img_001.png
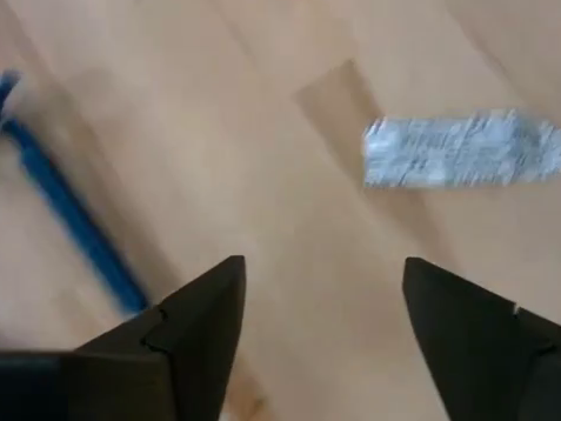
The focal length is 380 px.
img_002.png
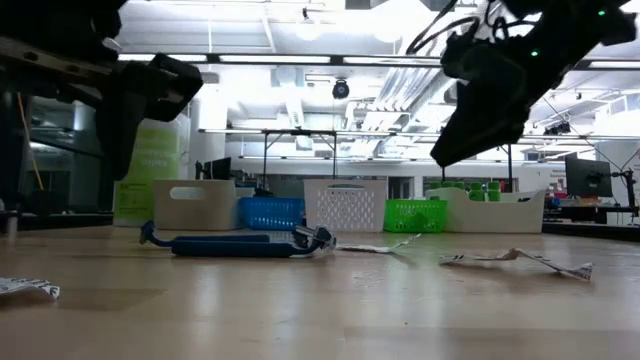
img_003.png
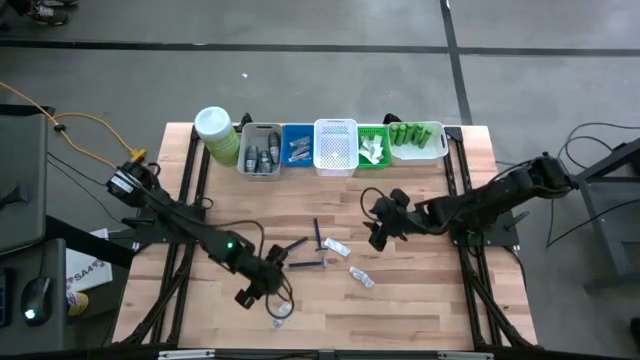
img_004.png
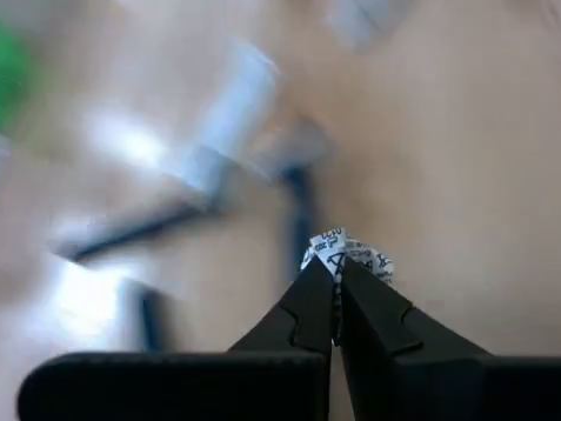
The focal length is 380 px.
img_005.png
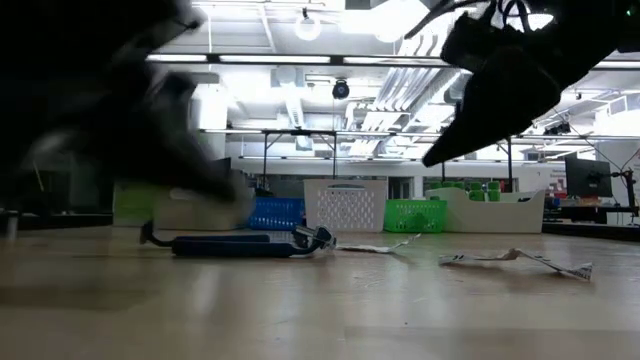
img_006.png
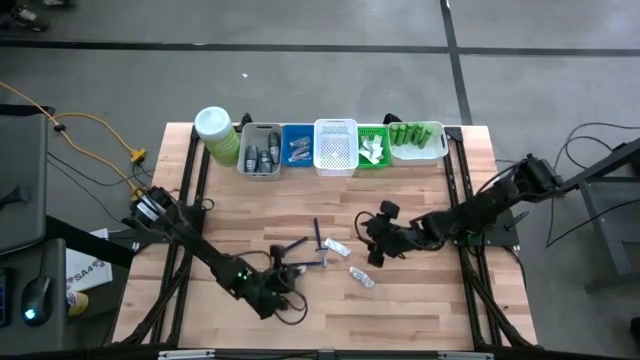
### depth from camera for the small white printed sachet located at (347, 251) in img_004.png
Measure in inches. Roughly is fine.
4

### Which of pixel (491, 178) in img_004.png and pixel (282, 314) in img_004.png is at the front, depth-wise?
pixel (282, 314) in img_004.png

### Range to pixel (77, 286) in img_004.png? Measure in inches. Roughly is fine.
8

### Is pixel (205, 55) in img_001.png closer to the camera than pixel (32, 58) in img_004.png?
yep

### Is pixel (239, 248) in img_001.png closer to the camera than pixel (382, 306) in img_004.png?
nope

